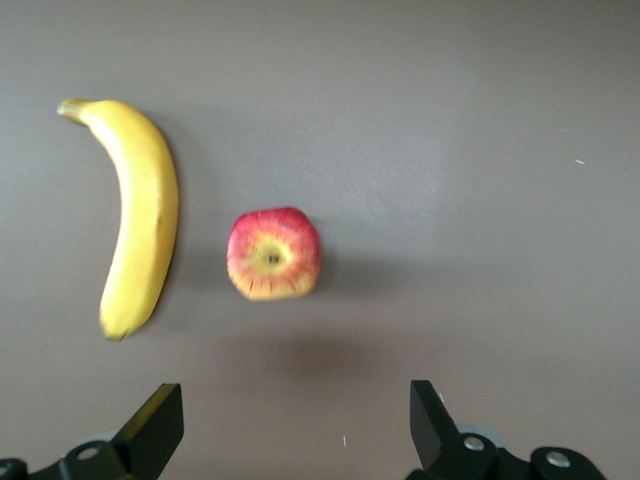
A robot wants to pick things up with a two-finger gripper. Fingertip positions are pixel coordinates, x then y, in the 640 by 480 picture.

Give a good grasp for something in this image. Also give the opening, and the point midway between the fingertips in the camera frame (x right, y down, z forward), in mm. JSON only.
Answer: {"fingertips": [[222, 251], [336, 247]], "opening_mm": 83, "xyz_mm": [-32, 4, 284]}

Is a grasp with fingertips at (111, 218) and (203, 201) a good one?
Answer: Yes

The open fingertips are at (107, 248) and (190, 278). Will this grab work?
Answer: Yes

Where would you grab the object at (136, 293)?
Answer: [[119, 195], [193, 232]]

